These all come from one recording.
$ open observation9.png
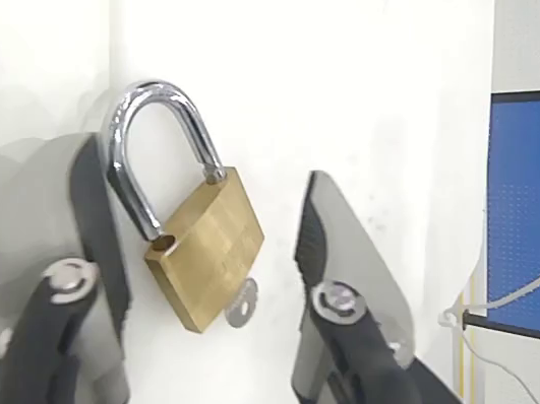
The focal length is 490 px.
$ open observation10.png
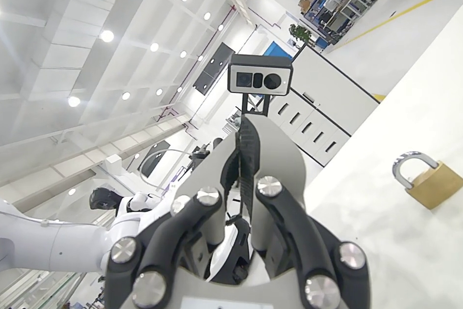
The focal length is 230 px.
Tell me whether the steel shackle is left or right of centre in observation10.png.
right

